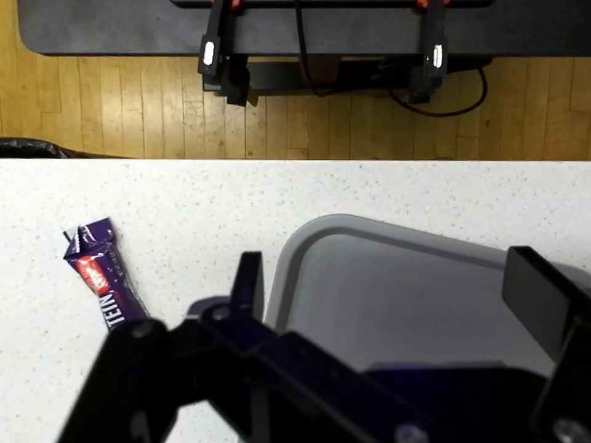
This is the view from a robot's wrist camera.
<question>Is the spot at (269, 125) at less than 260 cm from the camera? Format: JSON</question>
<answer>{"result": true}</answer>
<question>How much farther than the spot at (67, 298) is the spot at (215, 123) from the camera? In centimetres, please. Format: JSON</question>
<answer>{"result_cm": 84.9}</answer>
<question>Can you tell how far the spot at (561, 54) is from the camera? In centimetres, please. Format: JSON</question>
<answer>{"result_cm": 41.4}</answer>
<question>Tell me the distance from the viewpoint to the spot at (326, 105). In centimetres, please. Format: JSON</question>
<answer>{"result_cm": 125.5}</answer>
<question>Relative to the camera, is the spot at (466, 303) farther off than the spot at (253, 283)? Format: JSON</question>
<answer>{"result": true}</answer>
